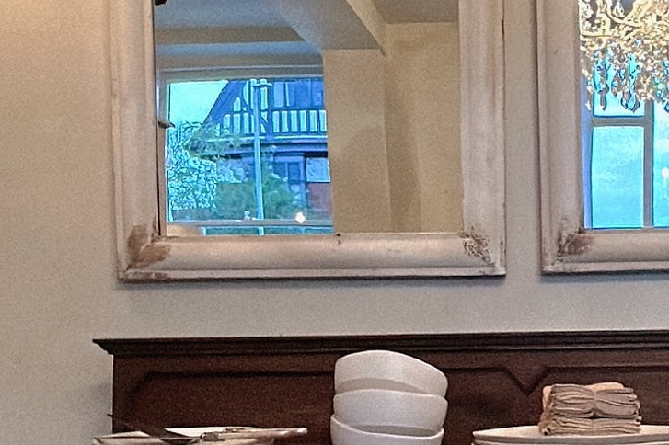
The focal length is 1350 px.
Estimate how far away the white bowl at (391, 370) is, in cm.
186.9
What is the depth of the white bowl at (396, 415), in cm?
185.3
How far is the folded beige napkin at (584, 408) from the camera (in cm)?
184.6
